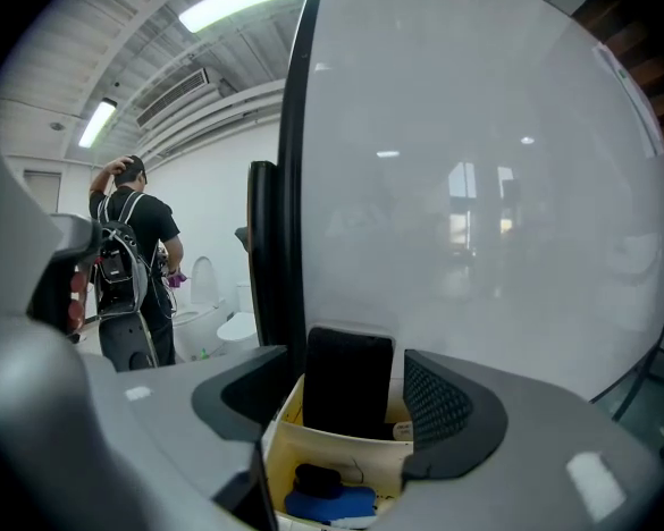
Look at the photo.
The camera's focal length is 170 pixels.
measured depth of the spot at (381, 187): 10.5 cm
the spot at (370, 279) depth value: 11.5 cm
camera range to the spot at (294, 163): 11.7 cm
